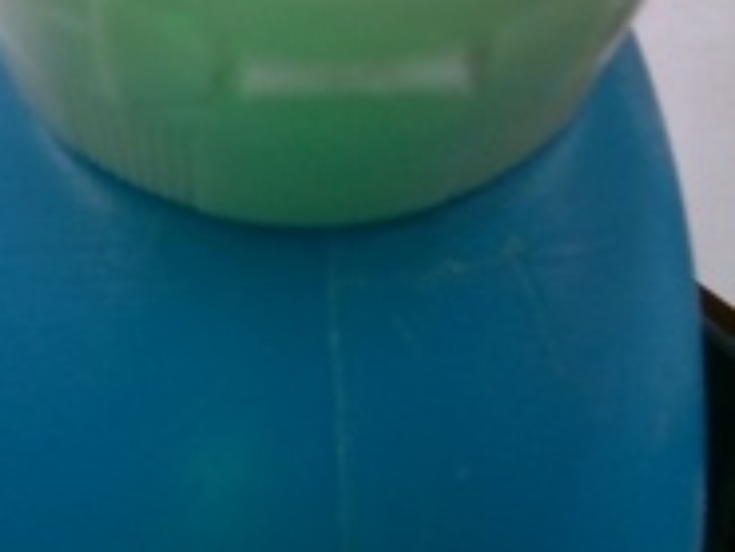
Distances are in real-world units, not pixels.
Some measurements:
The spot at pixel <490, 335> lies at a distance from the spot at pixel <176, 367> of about 25 mm.
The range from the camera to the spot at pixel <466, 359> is 70 mm.
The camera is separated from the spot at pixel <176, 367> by 64 mm.
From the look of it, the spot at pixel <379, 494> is 66 mm from the camera.
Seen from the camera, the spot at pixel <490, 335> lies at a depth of 71 mm.
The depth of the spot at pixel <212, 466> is 63 mm.
